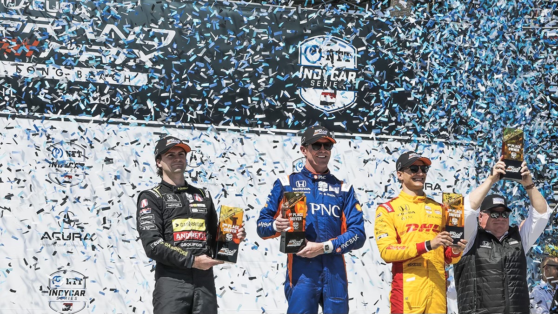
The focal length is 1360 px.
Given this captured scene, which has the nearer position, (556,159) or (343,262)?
(343,262)

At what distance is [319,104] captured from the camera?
10719 millimetres

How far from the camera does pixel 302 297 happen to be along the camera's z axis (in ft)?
25.4

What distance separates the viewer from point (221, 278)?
10.1 metres

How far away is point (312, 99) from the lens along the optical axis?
1070cm

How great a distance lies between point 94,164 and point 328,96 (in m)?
2.06

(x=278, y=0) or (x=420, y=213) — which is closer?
(x=420, y=213)

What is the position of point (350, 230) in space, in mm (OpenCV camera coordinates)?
(417, 429, 7969)

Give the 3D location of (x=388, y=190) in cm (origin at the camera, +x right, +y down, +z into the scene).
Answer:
(87, 27, 1082)

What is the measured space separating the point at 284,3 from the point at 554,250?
2920 millimetres

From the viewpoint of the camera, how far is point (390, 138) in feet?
35.8

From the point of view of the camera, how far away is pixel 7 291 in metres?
9.26

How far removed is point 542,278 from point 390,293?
3138mm

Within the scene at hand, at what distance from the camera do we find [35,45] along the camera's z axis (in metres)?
9.73

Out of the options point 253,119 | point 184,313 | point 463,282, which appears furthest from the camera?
point 253,119

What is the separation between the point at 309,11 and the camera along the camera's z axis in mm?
10859

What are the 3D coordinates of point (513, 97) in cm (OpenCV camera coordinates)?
(194, -49, 1130)

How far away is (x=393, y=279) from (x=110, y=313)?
2.38 meters

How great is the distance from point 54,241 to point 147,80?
142 cm

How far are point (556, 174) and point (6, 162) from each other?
4.51 metres

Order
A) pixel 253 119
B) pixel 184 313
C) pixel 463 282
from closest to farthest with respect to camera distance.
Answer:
pixel 184 313 → pixel 463 282 → pixel 253 119

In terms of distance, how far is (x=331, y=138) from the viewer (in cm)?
810

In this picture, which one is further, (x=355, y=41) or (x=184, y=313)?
(x=355, y=41)
